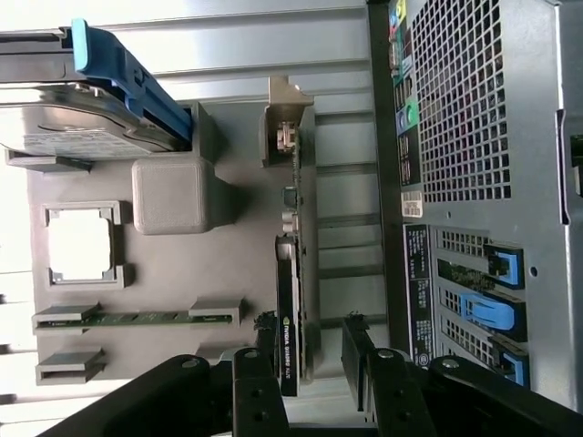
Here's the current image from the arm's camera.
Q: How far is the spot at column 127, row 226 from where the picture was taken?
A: around 27.1 centimetres
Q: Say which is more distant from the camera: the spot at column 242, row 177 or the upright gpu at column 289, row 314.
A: the spot at column 242, row 177
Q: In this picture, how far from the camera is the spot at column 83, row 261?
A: around 25.5 centimetres
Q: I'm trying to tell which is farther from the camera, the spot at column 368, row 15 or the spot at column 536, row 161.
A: the spot at column 368, row 15
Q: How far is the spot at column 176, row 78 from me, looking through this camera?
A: around 27.4 centimetres
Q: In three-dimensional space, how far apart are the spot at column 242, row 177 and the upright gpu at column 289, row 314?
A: around 11.7 centimetres
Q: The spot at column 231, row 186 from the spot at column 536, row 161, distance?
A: around 19.8 centimetres
